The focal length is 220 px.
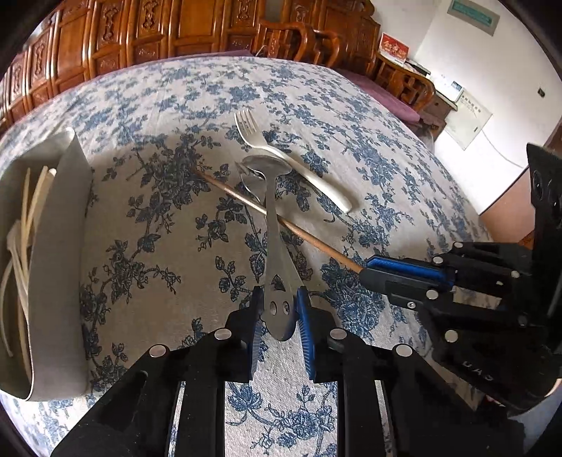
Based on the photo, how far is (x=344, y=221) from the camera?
179 mm

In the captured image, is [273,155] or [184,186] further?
[273,155]

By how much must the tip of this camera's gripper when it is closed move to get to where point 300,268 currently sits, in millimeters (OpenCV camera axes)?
(13, -15, 16)

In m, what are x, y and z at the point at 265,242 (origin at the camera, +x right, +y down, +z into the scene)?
(-0.011, 0.002, 0.151)

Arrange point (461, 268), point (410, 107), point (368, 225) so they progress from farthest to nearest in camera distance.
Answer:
point (410, 107), point (368, 225), point (461, 268)

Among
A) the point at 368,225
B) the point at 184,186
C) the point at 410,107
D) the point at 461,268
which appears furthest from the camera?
the point at 410,107

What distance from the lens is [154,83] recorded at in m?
0.26

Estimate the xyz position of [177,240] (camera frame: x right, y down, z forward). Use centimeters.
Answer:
(-7.1, 0.1, 13.7)

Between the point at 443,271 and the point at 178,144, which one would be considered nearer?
the point at 443,271

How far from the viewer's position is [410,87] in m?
0.85

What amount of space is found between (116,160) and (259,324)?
0.670ft

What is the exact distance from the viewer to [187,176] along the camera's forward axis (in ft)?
0.55

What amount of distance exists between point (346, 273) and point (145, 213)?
15.8 cm

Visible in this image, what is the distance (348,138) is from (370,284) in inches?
8.38

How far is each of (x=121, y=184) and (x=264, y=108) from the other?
206 millimetres

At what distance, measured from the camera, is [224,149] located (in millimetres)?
193

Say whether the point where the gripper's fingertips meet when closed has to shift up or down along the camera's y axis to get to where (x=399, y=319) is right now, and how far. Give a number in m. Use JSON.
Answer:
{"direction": "down", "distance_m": 0.028}

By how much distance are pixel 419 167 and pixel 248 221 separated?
0.29m

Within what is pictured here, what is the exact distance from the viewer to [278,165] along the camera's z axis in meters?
0.18

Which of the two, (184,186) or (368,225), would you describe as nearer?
(184,186)

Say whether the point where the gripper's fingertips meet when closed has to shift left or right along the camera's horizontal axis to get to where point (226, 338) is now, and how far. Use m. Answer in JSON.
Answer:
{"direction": "left", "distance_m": 0.021}

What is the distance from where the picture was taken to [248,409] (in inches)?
3.69

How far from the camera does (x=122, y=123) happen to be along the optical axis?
0.19 m

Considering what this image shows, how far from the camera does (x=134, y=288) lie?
11.3 centimetres

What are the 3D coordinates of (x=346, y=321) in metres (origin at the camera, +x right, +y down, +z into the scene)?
(0.044, 0.055, 0.134)

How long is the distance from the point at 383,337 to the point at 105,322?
19.0 centimetres

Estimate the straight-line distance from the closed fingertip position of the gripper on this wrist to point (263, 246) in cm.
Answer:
3.7
